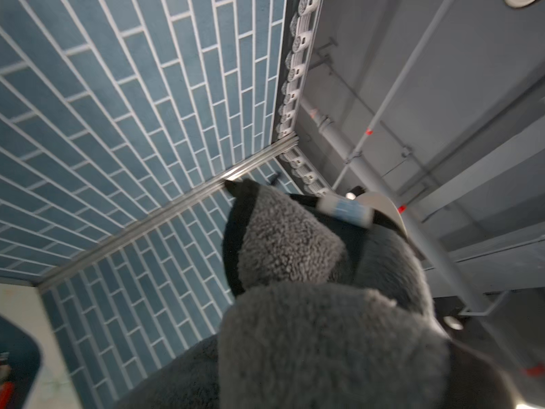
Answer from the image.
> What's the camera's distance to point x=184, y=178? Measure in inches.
About 29.1in.
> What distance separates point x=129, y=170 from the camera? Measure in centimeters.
About 59.0cm.
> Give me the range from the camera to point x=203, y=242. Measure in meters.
About 0.766m.
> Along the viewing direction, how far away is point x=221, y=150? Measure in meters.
About 0.757m.
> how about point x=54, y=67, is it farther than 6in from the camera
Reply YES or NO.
YES.
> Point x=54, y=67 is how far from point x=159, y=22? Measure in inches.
About 6.7in.
